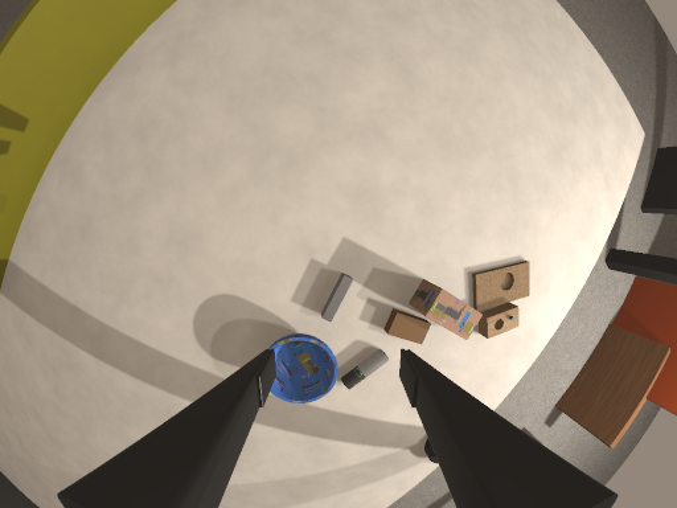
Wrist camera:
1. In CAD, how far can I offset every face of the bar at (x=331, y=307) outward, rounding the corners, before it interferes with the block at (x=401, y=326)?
0.074 m
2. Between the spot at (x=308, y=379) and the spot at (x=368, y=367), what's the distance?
0.083 m
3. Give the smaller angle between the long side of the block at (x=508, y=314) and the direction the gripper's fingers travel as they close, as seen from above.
11°
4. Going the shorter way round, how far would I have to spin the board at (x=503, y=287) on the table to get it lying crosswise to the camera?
8°
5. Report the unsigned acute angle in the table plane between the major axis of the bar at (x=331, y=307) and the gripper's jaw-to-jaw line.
63°
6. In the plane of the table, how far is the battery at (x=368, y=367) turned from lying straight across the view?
38°
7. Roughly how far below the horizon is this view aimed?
80°
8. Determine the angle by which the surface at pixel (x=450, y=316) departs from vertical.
90°
